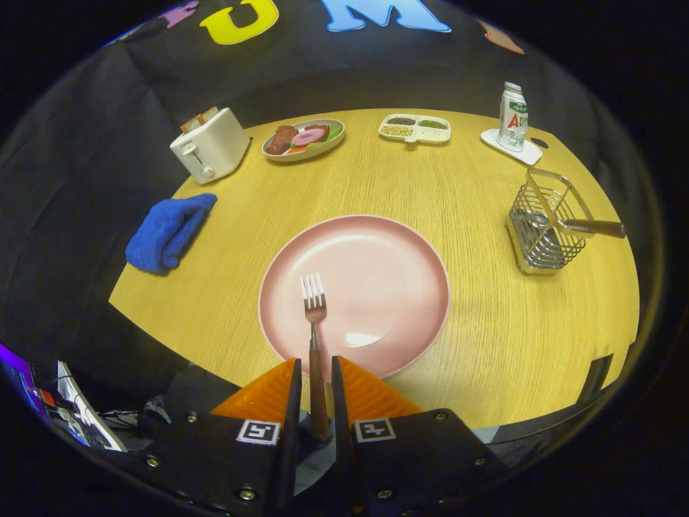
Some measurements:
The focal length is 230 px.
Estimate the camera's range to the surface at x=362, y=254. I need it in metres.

0.284 m

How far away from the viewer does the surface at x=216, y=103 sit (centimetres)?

63.2 cm

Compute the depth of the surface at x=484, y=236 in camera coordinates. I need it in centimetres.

27.4 cm

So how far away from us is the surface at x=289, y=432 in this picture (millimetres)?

63 mm

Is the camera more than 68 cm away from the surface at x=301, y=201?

nope

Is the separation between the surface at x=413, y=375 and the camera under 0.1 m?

nope

